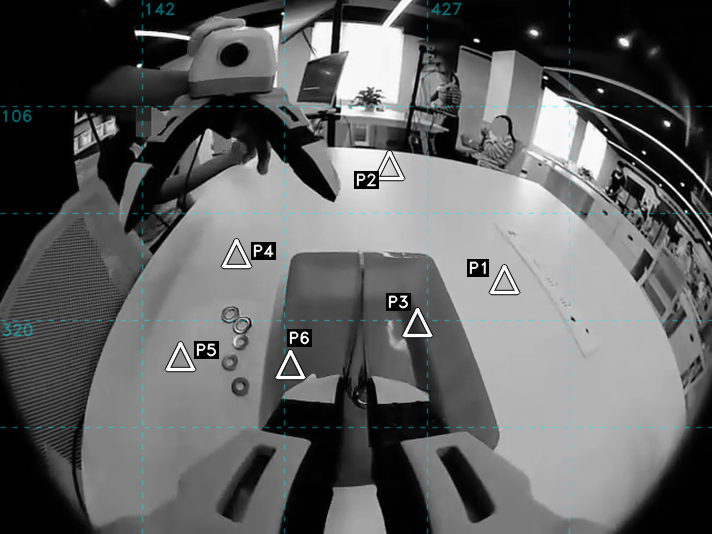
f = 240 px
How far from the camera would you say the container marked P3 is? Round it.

0.21 m.

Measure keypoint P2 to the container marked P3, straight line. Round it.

0.49 m.

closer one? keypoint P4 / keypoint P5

Keypoint P5.

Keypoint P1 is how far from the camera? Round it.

0.27 m.

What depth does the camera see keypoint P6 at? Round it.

0.15 m.

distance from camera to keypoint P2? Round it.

0.57 m.

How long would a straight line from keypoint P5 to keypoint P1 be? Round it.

0.38 m.

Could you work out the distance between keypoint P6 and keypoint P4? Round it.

0.18 m.

